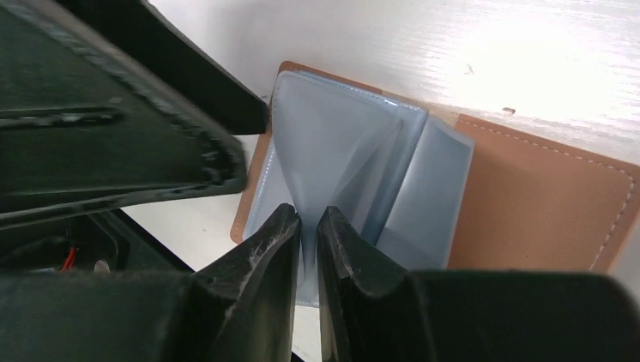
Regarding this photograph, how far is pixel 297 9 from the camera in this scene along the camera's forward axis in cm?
19.3

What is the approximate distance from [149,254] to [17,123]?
206 millimetres

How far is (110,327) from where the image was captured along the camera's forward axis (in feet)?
0.10

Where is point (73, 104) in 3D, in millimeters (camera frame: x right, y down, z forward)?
(-63, -20, 92)

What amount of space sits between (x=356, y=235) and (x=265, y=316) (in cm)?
4.4

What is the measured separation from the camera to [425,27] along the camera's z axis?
6.02 inches

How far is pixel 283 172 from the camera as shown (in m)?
0.18

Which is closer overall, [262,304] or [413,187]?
[262,304]

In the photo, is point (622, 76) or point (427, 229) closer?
point (622, 76)

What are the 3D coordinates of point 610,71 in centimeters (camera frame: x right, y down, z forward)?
(9.3, -3.5, 11.8)

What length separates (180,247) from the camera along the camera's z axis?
25.6 cm

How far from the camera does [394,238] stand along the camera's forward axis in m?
0.16

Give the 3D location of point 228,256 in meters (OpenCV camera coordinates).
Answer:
(-0.022, 0.018, 0.090)

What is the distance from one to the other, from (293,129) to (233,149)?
0.08 meters

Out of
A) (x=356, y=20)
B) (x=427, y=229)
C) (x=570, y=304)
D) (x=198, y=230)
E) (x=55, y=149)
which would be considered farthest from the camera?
(x=198, y=230)

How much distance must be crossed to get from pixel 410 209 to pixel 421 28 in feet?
0.25

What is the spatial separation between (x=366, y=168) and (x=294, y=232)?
51 mm

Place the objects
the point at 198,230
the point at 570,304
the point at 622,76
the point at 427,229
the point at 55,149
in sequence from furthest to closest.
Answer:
the point at 198,230 → the point at 427,229 → the point at 622,76 → the point at 55,149 → the point at 570,304

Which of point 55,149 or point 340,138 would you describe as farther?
point 340,138

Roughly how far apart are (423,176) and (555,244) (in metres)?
0.05

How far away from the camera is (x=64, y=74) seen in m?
0.09

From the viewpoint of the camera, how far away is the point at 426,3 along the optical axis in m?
0.15

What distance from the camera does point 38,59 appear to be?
88 mm
